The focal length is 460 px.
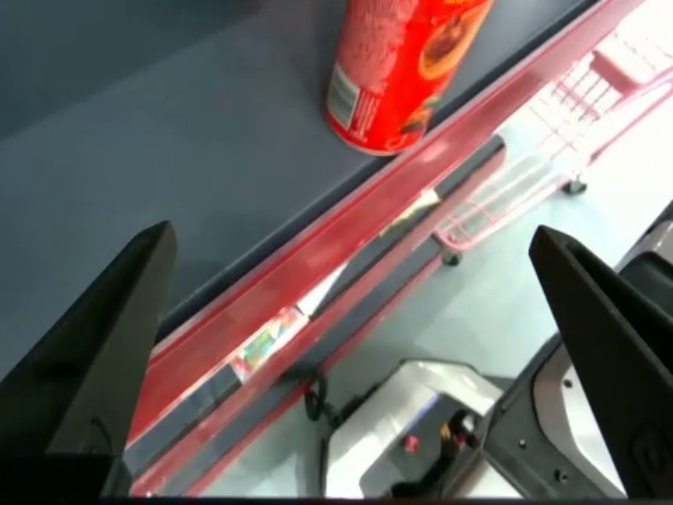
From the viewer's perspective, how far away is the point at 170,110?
267mm

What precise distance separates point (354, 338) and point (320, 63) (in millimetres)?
841

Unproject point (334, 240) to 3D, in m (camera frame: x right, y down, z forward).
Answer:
(-0.001, -0.007, 0.266)

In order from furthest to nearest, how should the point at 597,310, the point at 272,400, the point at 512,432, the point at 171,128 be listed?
the point at 272,400 → the point at 512,432 → the point at 171,128 → the point at 597,310

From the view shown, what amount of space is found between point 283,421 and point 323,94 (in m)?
0.88

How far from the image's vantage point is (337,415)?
3.382 feet

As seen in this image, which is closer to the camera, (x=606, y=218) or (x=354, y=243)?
(x=354, y=243)

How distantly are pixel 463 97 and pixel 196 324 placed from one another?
0.732ft

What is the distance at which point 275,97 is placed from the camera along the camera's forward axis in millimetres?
283

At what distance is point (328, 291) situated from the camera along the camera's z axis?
67.0 centimetres

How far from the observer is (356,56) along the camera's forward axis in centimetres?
23.0

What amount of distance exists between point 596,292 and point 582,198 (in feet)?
5.35

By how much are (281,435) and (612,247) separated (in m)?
1.18

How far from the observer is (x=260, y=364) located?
0.61 m

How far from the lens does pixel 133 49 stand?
0.28 m

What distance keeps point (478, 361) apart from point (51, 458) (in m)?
1.33

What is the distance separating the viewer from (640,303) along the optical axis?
98 mm

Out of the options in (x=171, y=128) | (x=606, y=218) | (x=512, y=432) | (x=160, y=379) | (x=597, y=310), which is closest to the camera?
(x=597, y=310)

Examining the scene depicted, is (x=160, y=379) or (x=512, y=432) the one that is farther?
(x=512, y=432)

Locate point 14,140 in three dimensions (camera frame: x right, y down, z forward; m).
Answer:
(-0.173, -0.060, 0.243)

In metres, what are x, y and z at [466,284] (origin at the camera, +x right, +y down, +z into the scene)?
(0.379, 0.094, 1.368)

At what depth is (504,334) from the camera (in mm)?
1343

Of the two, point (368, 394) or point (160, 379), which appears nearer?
point (160, 379)
